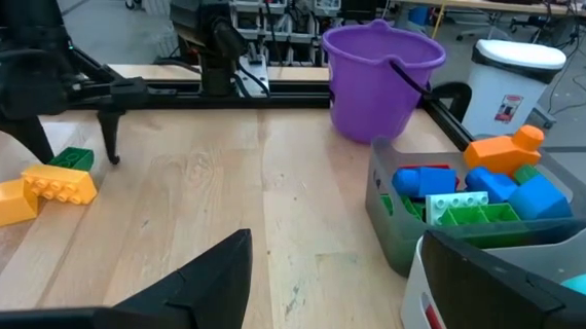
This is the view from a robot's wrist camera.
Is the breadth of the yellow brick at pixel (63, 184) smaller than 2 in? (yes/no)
yes
